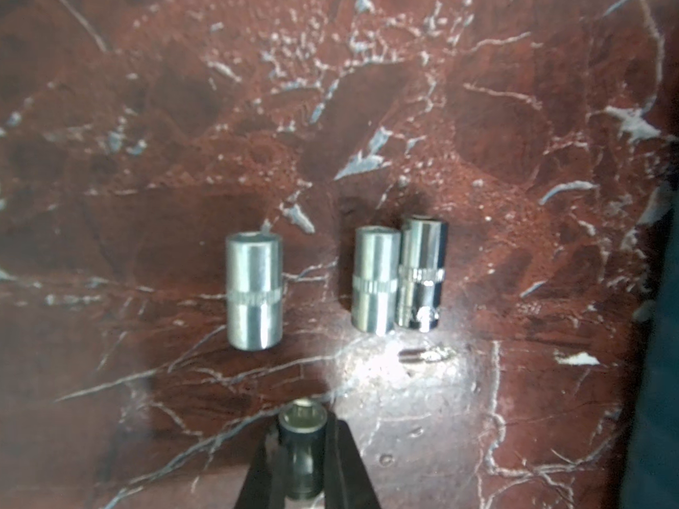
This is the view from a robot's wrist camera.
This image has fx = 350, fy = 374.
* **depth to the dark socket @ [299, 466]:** 9 centimetres
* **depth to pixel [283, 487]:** 7 centimetres
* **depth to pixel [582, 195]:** 11 centimetres
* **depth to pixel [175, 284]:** 8 centimetres
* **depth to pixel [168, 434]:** 9 centimetres
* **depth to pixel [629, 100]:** 10 centimetres
